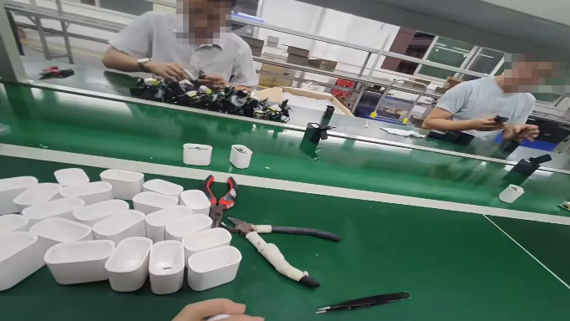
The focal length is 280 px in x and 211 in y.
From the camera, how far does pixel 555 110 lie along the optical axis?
7061mm

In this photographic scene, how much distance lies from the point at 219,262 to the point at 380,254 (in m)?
0.220

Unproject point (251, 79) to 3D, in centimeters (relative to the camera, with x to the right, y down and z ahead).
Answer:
(-15.1, -49.4, 135.3)

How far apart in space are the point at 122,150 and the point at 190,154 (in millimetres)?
267

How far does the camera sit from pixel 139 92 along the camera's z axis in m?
0.869

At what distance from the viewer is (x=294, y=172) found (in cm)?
57.7

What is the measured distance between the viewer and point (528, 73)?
1.339 metres

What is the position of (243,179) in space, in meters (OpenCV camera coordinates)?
(-0.075, 0.048, 0.510)

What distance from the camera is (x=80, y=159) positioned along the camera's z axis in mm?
414

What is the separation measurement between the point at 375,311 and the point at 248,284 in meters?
0.136

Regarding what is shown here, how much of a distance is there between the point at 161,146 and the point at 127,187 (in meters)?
0.383

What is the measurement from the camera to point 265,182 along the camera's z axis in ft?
1.680

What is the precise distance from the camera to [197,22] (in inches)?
45.87

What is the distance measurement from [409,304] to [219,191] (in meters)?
0.312

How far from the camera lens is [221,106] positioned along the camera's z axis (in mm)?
903

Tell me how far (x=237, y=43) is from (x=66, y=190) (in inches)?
43.39

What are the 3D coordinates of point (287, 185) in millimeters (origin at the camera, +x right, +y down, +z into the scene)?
(6, 63, 510)

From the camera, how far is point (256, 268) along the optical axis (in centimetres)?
29.7
